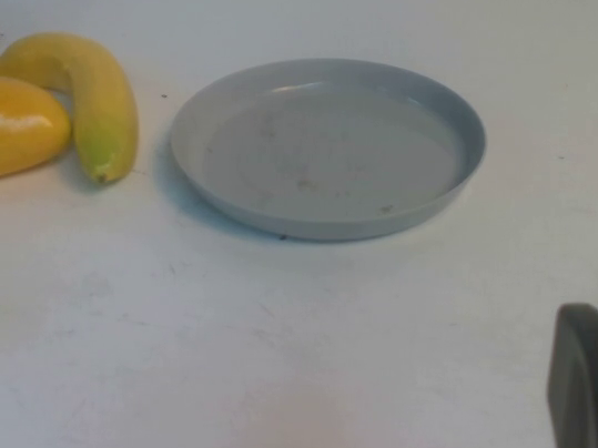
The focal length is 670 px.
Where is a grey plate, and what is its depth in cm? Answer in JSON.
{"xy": [327, 143], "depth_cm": 43.4}
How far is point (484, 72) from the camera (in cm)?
53.2
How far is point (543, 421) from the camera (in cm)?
27.9
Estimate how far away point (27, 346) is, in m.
0.30
